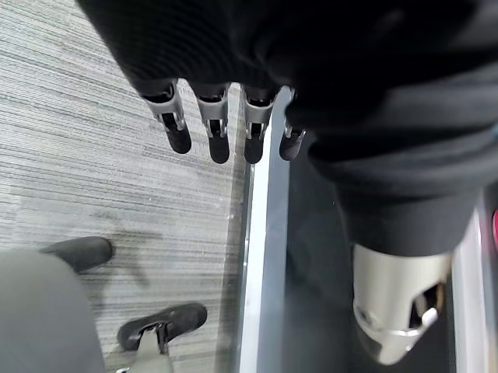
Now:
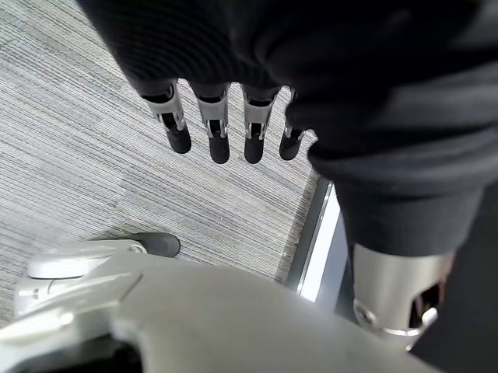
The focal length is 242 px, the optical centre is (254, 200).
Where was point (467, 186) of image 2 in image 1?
on the gripper
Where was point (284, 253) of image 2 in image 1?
[228, 215]
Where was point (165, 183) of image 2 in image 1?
[68, 177]
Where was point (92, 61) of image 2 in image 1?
out of view
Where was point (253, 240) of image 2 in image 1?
[192, 211]
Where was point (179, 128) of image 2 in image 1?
on the gripper
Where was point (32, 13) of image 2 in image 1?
out of view
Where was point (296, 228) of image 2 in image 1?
[234, 187]
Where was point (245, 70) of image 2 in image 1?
on the gripper
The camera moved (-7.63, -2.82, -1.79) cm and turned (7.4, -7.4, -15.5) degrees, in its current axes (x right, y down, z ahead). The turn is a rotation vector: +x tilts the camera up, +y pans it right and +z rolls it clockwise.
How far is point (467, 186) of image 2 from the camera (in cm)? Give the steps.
In image 1: it moves with the camera, so can't triangulate
Depth by eye ~ 5.0 cm
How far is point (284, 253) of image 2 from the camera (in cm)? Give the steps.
In image 1: (228, 215)
Lens distortion: small
Corrected for the turn = (228, 215) rotated by (-7.4, 7.4, 15.5) degrees = (252, 243)
Disparity in x = 252 - 284 = -32 px
Pixels from centre = 252 - 254 = -2 px
Depth = (focal length * move right - pixels from centre * move ahead) / disparity = (242 * (-7.63) - (-2) * (-1.79)) / (-32) = (-1846.46 - 3.58) / (-32) = -1850.04 / (-32) = 57.8 cm
